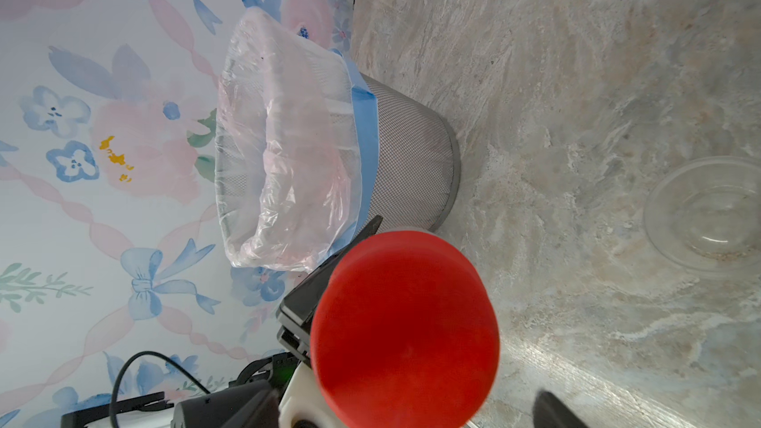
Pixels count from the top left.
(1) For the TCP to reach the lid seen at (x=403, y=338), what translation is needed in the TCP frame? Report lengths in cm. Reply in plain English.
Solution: Your fingertips get to the lid seen at (x=403, y=338) if you move the hand 0.3 cm to the left, 1.8 cm up and 0.9 cm forward.
